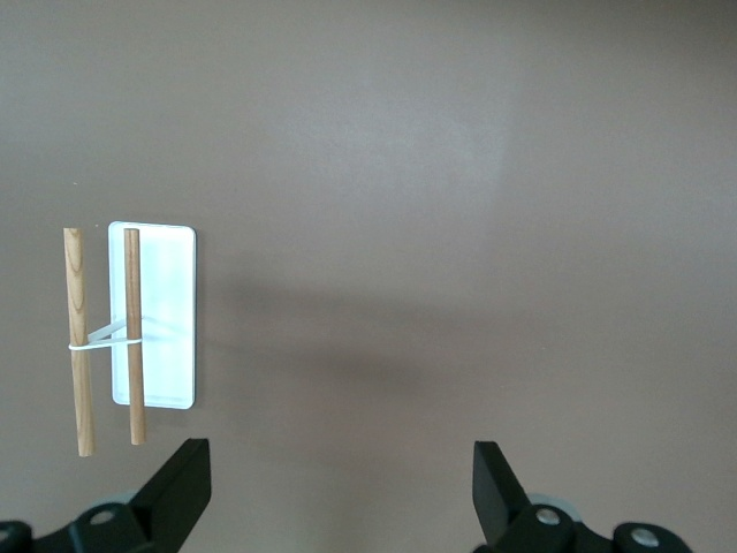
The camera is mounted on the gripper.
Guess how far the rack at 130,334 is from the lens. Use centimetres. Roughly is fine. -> approx. 47 cm
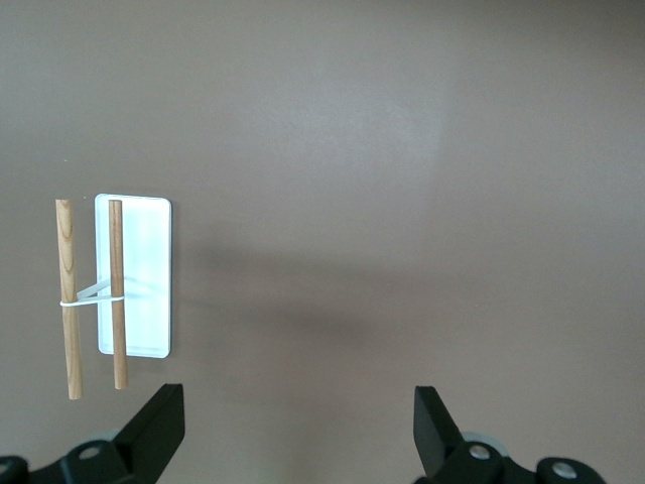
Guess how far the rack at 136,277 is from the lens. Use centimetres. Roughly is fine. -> approx. 57 cm
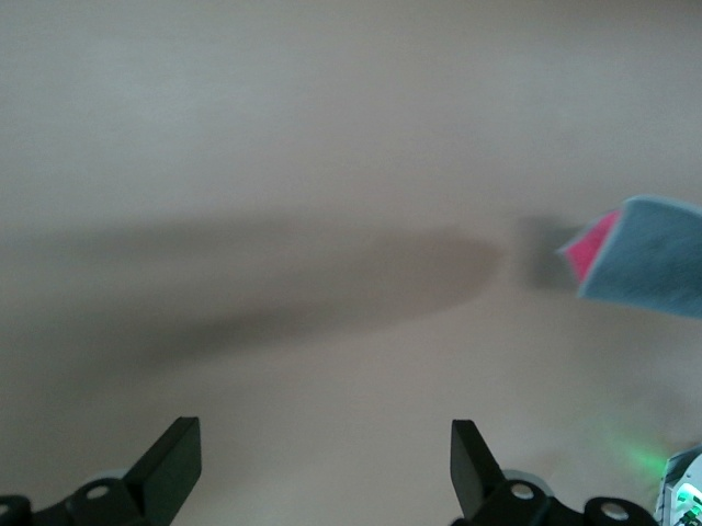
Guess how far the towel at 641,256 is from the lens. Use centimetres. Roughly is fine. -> approx. 43 cm
